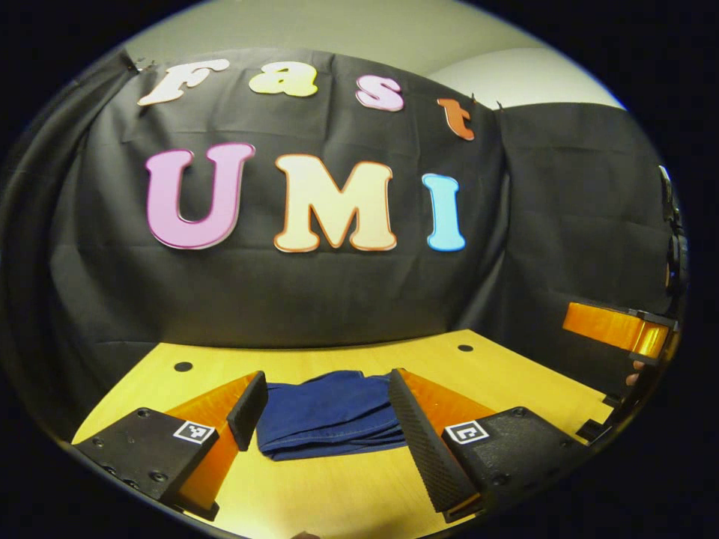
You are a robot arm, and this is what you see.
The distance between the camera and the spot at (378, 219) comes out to 0.656 m.
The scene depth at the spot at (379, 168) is 0.636 m.
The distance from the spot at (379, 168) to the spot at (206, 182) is 0.471 m.
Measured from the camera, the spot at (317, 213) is 0.586 m away.
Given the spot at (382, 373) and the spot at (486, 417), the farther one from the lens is the spot at (382, 373).
